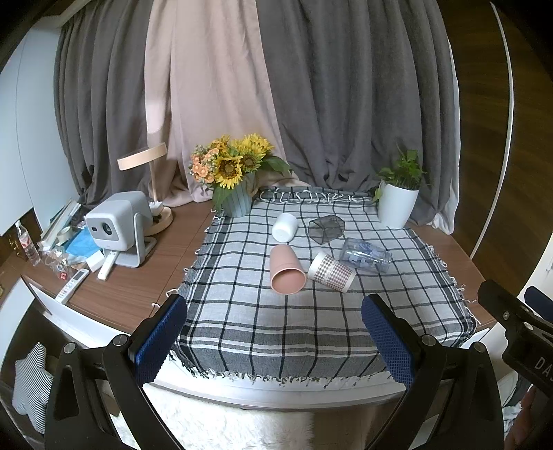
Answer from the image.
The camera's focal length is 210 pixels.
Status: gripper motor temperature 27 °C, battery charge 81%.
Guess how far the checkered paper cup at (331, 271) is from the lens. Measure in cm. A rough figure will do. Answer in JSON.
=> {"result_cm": 43}
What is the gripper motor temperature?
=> 27 °C
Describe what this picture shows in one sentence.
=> Black gripper fingers are in front of a wooden surface by a window with curtains, where cups lie on a checked cloth near sunflowers, a potted plant, a lamp and a white device.
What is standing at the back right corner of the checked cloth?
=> A green plant in a white pot
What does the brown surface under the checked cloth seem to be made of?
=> It seems to be made of wood.
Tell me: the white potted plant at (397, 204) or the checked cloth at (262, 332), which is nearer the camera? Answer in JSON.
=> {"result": "checked cloth"}
